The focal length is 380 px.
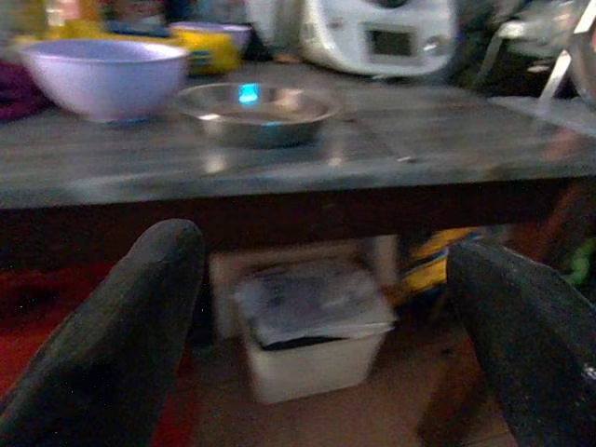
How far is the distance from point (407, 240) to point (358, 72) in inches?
17.60

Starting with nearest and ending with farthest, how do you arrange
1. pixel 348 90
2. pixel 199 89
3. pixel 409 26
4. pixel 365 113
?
pixel 199 89 → pixel 365 113 → pixel 348 90 → pixel 409 26

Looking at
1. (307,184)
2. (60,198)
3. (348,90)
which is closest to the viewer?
(60,198)

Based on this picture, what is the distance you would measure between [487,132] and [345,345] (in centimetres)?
55.4

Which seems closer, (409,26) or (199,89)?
(199,89)

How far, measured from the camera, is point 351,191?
33.8 cm

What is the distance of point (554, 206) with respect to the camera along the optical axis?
0.461 m

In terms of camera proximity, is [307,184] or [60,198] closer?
[60,198]

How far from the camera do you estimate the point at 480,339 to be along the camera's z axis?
0.083m

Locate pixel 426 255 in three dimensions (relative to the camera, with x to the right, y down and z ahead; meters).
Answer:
(0.297, 0.076, 0.896)

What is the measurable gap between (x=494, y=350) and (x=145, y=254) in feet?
0.245

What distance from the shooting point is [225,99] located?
1.335 feet

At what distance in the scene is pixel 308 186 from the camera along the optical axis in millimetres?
309

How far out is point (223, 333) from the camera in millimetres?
967

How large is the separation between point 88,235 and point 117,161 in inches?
2.40

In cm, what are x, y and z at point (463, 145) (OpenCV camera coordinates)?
(17.5, -8.5, 40.5)

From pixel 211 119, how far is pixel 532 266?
284 mm

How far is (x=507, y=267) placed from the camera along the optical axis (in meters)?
0.077

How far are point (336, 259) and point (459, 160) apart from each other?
0.609 metres

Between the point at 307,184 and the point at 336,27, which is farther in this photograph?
the point at 336,27

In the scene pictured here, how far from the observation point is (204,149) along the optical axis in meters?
0.325

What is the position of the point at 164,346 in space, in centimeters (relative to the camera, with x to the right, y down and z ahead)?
(-2.7, 2.4, 7.4)

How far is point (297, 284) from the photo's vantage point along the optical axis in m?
0.867
